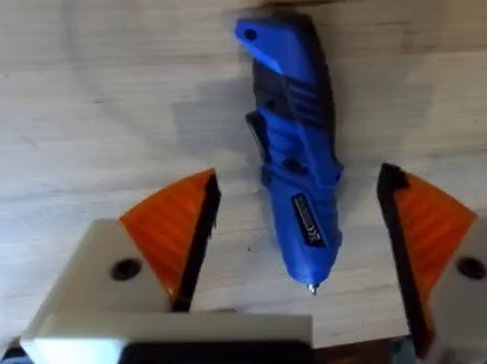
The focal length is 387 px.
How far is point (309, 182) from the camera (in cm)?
25.0
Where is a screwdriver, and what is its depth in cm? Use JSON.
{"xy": [293, 145], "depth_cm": 23.8}
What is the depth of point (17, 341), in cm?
32.5
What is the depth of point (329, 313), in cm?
38.1
